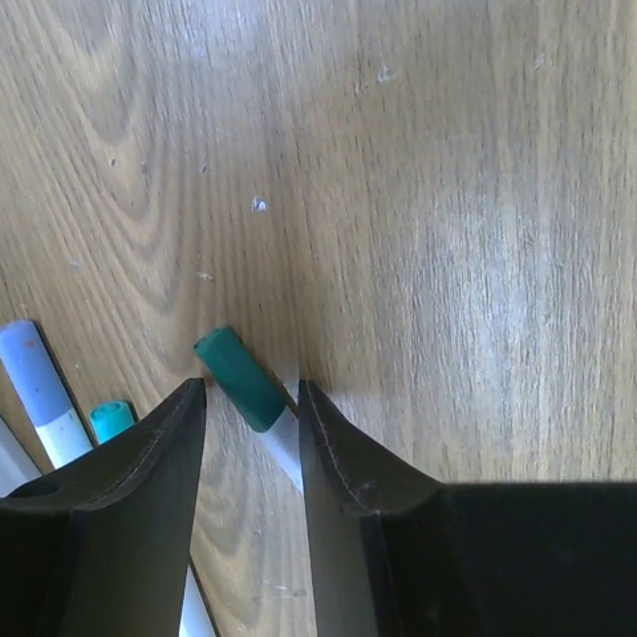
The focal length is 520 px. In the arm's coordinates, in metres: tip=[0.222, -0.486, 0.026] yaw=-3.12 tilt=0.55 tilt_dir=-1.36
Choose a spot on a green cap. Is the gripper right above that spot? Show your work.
Green cap: pixel (259, 401)
Where the gripper would land: (250, 390)
Error right in the picture ~ 0.003 m
Error up in the picture ~ -0.003 m
Picture right, in the arm's axes = (cos(yaw), sin(yaw)) = (cos(-3.12), sin(-3.12)) = (-1.000, -0.022)
Picture up, in the arm's axes = (-sin(yaw), cos(yaw)) = (0.022, -1.000)
Move = error right * picture right + error up * picture up = 0.003 * (-1.000, -0.022) + (-0.003) * (0.022, -1.000) = (-0.003, 0.003) m
Goal = tip + move = (0.222, -0.486) + (-0.003, 0.003) = (0.219, -0.483) m
Distance to move = sqrt((-0.003)**2 + 0.003**2) = 0.004 m
Lined up (within 0.02 m)? 0.004 < 0.02, so yes
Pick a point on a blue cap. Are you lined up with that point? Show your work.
Blue cap: pixel (17, 341)
Where the gripper would land: (250, 390)
Error right in the picture ~ -0.068 m
Error up in the picture ~ 0.013 m
Picture right, in the arm's axes = (cos(yaw), sin(yaw)) = (cos(-3.12), sin(-3.12)) = (-1.000, -0.022)
Picture up, in the arm's axes = (-sin(yaw), cos(yaw)) = (0.022, -1.000)
Move = error right * picture right + error up * picture up = -0.068 * (-1.000, -0.022) + 0.013 * (0.022, -1.000) = (0.068, -0.012) m
Goal = tip + move = (0.222, -0.486) + (0.068, -0.012) = (0.290, -0.498) m
Distance to move = sqrt(0.068**2 + (-0.012)**2) = 0.069 m
Lined up (within 0.02 m)? 0.069 >= 0.02, so no
